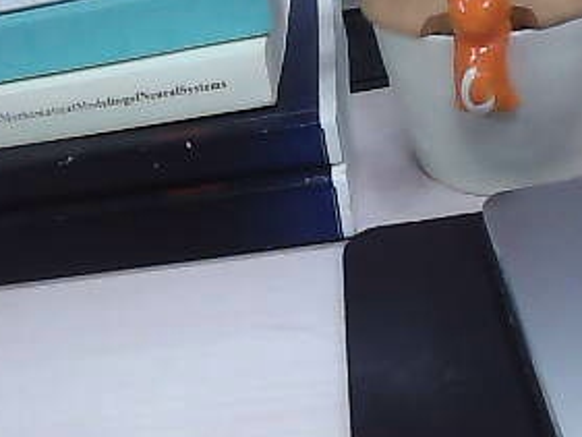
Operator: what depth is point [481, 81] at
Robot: 0.336 meters
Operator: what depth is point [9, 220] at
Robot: 0.385 meters
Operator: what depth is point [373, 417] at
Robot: 0.288 meters
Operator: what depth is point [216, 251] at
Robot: 0.380 meters
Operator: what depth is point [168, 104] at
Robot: 0.383 meters
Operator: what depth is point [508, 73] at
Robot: 0.342 meters
